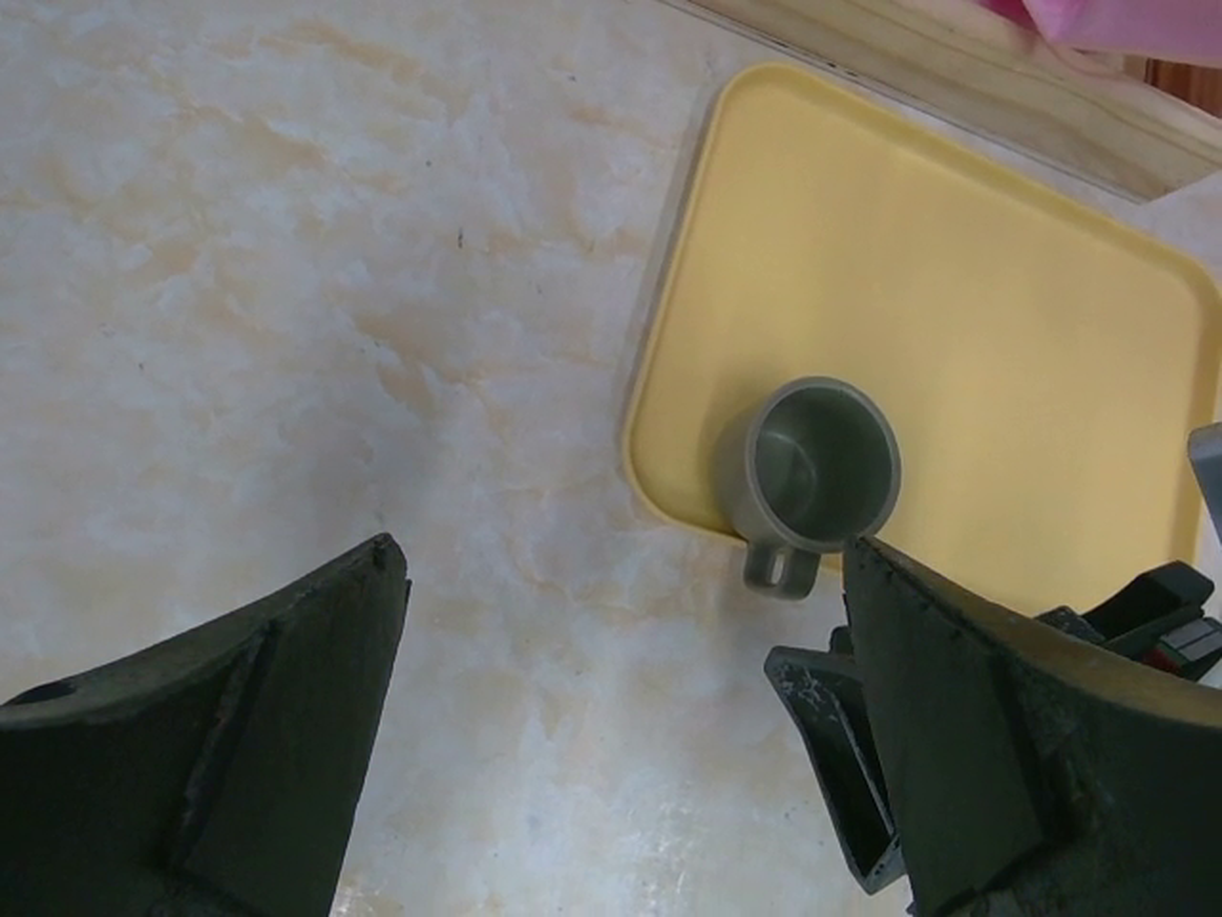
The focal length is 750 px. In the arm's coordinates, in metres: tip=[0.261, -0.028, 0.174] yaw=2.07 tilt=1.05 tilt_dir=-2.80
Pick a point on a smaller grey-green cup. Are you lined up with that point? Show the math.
Smaller grey-green cup: at (808, 463)
Going straight down, the gripper lands at: (527, 568)
Offset right in the picture ~ 0.121 m
Offset up in the picture ~ 0.046 m
Picture right, in the arm's axes = (cos(yaw), sin(yaw)) = (cos(2.07), sin(2.07)) = (-0.479, 0.878)
Picture up, in the arm's axes = (-sin(yaw), cos(yaw)) = (-0.878, -0.479)
Move = offset right * picture right + offset up * picture up = 0.121 * (-0.479, 0.878) + 0.046 * (-0.878, -0.479) = (-0.098, 0.084) m
New position = tip + move = (0.261, -0.028) + (-0.098, 0.084) = (0.163, 0.056) m
Distance to move = sqrt((-0.098)**2 + 0.084**2) = 0.129 m
Lined up (within 0.02 m)? 0.129 >= 0.02, so no
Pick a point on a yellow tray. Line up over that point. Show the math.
Yellow tray: at (1033, 342)
Going straight down, the gripper lands at: (527, 568)
Offset right in the picture ~ 0.256 m
Offset up in the picture ~ 0.114 m
Picture right, in the arm's axes = (cos(yaw), sin(yaw)) = (cos(2.07), sin(2.07)) = (-0.479, 0.878)
Picture up, in the arm's axes = (-sin(yaw), cos(yaw)) = (-0.878, -0.479)
Move = offset right * picture right + offset up * picture up = 0.256 * (-0.479, 0.878) + 0.114 * (-0.878, -0.479) = (-0.223, 0.170) m
New position = tip + move = (0.261, -0.028) + (-0.223, 0.170) = (0.038, 0.142) m
Distance to move = sqrt((-0.223)**2 + 0.170**2) = 0.280 m
Lined up before the move (within 0.02 m)? 0.280 >= 0.02, so no
